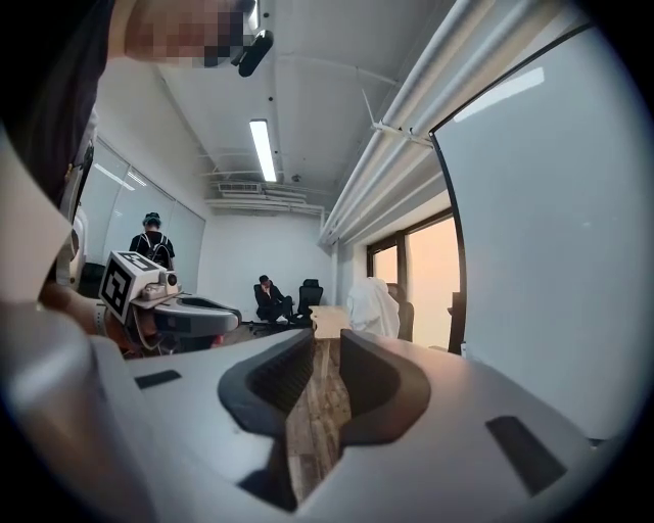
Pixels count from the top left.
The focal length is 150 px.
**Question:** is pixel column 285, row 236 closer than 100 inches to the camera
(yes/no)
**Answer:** No.

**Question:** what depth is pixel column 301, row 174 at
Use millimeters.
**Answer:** The depth is 2876 millimeters.

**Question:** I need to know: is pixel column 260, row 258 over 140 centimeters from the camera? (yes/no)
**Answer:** Yes.

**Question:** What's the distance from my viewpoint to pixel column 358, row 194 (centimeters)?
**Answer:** 161.1 centimeters from the camera.

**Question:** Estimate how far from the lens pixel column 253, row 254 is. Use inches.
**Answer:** 125.9 inches, roughly.

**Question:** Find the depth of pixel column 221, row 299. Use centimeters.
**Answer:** Around 290.3 centimeters.

